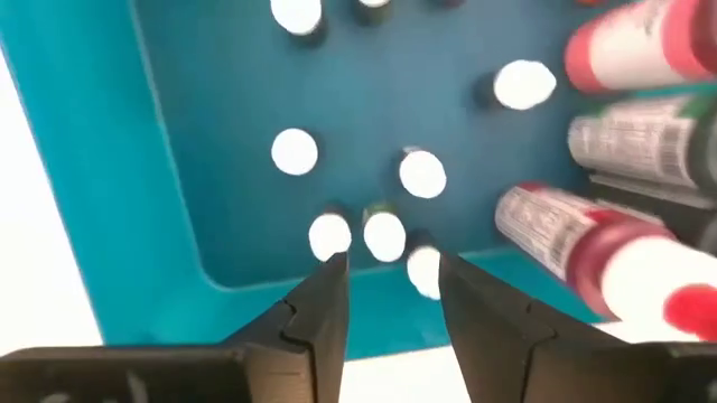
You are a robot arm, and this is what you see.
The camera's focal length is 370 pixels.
distance camera the white cap at <523, 84>
(A) 0.140 m
(B) 0.270 m
(C) 0.072 m
(D) 0.037 m
(A)

In the real world, how wide is the white cap at <523, 84>?
(A) 0.045 m
(B) 0.011 m
(C) 0.023 m
(D) 0.091 m
(C)

